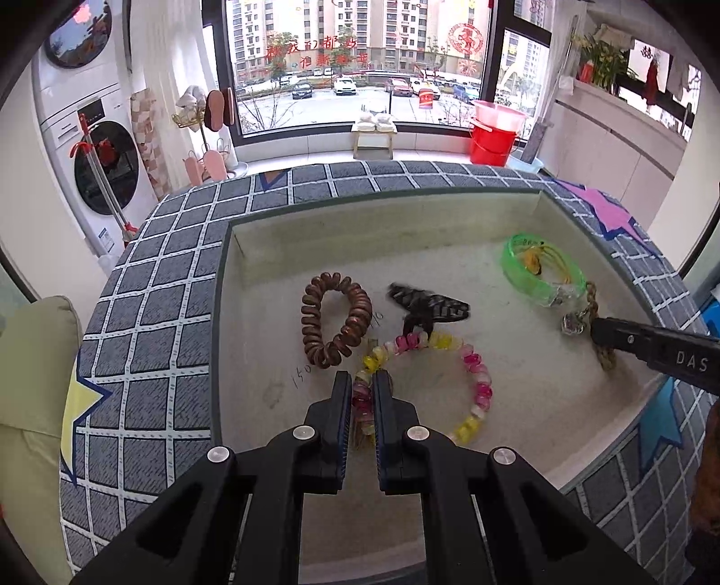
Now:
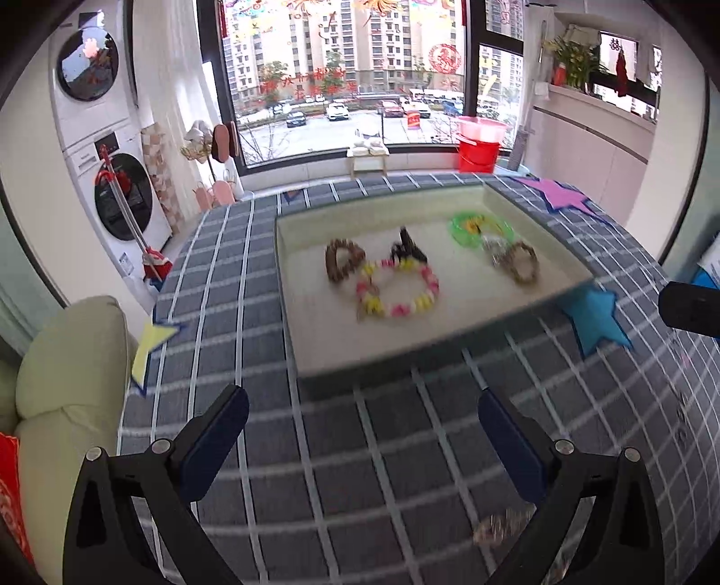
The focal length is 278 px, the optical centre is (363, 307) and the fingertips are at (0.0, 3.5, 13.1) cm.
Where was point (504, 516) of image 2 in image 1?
out of view
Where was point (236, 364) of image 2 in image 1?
[167, 483]
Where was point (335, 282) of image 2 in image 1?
[316, 366]
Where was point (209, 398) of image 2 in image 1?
[142, 522]
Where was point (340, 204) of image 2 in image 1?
[339, 204]
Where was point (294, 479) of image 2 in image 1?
out of view
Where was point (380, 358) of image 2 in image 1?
[400, 564]
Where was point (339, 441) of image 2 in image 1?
out of view
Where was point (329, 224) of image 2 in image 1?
[319, 235]
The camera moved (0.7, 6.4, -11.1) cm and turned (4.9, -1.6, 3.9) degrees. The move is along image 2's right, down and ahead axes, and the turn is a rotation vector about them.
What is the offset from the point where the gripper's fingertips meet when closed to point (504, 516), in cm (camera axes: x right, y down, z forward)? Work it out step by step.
Match in image 1: out of view, so can't triangulate
Estimated depth ≈ 11.4 cm
Right of the camera ≈ 8.4 cm
Down from the camera ≈ 12.4 cm
From the fingertips = (right, down, depth) - fingertips = (8.4, 12.4, 11.4) - (0.0, 3.5, 13.1) = (8.4, 8.9, -1.7) cm
Would the fingertips close on that exact spot? no
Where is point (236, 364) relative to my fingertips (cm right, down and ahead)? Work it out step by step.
Match in image 1: (167, 483)
Lens distortion: too large to triangulate
Estimated depth ≈ 20.2 cm
Right of the camera ≈ -10.1 cm
Down from the camera ≈ 4.5 cm
From the fingertips = (right, down, depth) - fingertips = (-10.1, 4.5, 20.2) - (0.0, 3.5, 13.1) = (-10.1, 1.0, 7.1) cm
Would the fingertips close on that exact spot? no
